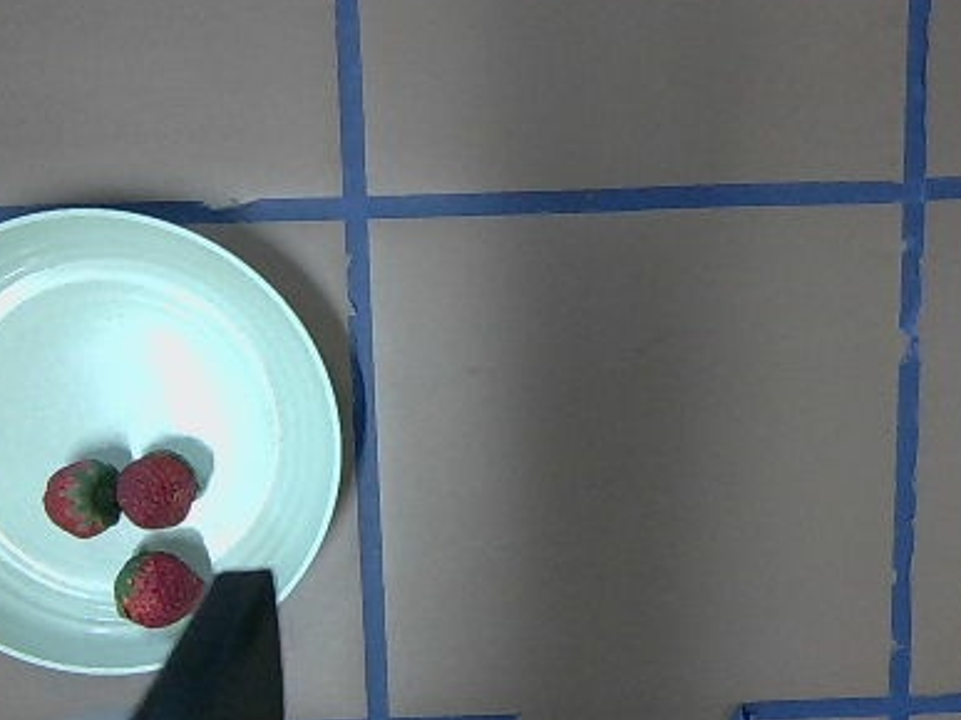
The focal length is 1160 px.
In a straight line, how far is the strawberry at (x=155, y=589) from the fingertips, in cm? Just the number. 36.5
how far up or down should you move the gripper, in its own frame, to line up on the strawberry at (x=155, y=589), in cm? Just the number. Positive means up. -13.6
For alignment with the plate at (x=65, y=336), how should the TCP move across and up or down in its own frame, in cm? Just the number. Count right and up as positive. (-21.6, -3.6)
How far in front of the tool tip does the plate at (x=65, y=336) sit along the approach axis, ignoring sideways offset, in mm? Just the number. 318
